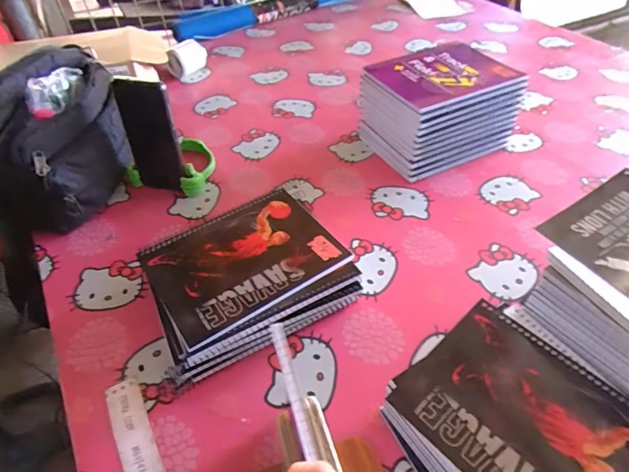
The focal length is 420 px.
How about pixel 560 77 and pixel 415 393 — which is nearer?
pixel 415 393

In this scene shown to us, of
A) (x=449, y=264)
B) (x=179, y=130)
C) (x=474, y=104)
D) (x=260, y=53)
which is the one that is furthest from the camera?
(x=260, y=53)

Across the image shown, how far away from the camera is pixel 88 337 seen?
469 millimetres

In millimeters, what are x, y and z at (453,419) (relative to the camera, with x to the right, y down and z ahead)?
(112, 148, 339)

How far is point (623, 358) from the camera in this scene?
0.349m

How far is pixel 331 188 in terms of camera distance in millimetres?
626

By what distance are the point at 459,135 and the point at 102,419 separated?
0.577 metres

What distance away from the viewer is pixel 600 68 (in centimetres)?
87.8

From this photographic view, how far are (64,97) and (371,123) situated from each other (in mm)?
451

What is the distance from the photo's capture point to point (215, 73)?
0.902 metres

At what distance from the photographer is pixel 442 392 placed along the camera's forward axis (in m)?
0.354

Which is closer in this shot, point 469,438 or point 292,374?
point 469,438

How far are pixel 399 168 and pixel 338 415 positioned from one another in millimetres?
391

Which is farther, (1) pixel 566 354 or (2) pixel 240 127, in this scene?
(2) pixel 240 127

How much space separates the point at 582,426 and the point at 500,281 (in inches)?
7.83

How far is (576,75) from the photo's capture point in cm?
87.0

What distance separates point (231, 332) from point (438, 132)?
405mm

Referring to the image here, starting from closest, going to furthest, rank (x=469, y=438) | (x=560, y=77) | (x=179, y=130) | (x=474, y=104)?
1. (x=469, y=438)
2. (x=474, y=104)
3. (x=179, y=130)
4. (x=560, y=77)

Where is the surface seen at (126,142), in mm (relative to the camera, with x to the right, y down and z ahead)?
(-286, -141, 637)

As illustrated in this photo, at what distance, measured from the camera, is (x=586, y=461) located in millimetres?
315

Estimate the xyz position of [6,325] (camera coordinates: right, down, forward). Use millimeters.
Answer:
(-522, 151, 712)

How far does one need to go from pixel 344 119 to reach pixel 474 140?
0.234 meters

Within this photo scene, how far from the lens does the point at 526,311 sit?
401mm
